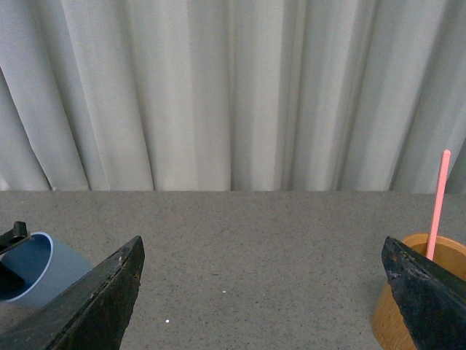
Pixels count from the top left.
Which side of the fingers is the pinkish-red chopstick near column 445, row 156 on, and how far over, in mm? 225 millimetres to the right
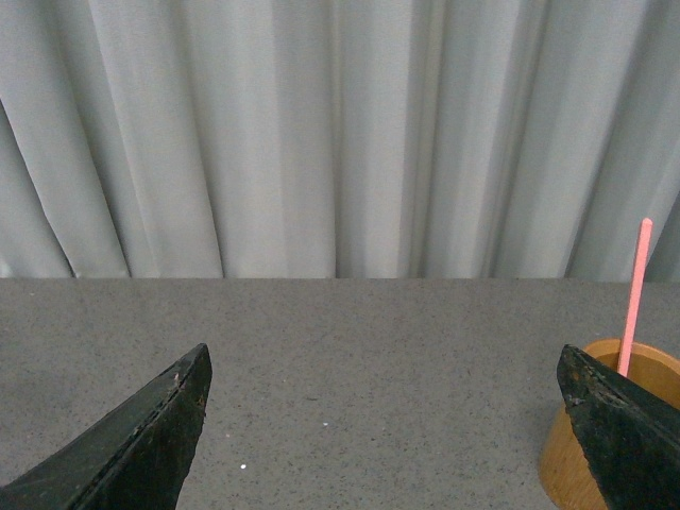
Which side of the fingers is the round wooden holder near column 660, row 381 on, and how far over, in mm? 236 millimetres to the right
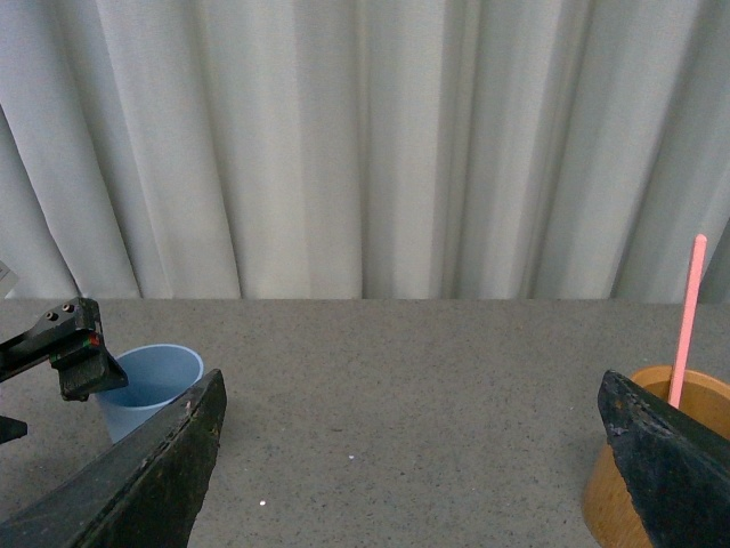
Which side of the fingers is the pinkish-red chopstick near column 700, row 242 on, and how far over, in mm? 226 millimetres to the right
